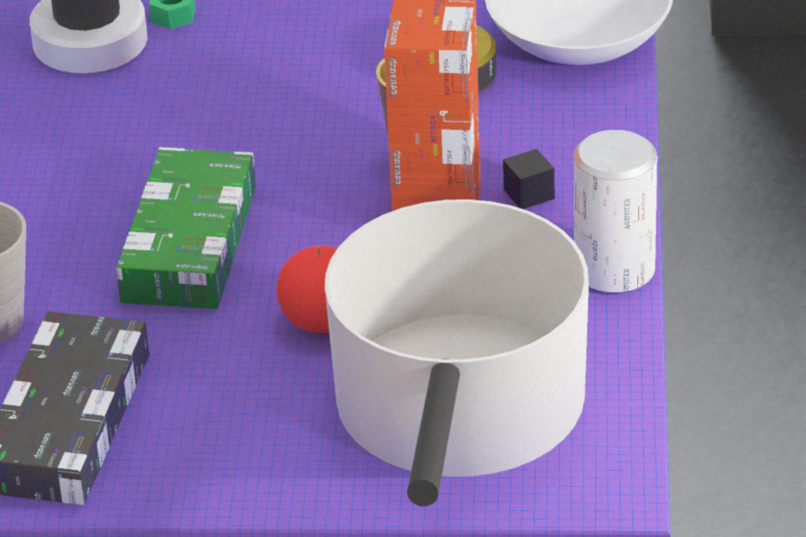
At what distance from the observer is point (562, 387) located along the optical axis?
7.626ft

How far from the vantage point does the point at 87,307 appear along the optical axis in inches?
98.81

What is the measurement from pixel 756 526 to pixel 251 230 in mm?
1115

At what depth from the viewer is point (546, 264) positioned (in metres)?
2.411

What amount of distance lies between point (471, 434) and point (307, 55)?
0.595 m

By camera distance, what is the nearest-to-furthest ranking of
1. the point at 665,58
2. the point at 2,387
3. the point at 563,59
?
the point at 2,387 < the point at 563,59 < the point at 665,58

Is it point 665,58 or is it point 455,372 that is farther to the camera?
point 665,58

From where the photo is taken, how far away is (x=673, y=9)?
171.60 inches

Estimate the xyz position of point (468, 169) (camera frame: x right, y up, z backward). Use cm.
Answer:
(5.3, 8.1, -251.4)

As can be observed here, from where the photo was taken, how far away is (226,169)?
2589 mm

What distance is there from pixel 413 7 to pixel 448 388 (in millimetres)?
399

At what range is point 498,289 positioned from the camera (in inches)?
96.69

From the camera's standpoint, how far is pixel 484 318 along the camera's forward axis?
8.115 feet

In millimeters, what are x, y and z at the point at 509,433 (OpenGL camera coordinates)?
(80, -124, -2312)

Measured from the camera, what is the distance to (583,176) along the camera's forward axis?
2437mm

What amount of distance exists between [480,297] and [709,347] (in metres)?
1.338

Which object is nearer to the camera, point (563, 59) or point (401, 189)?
point (401, 189)
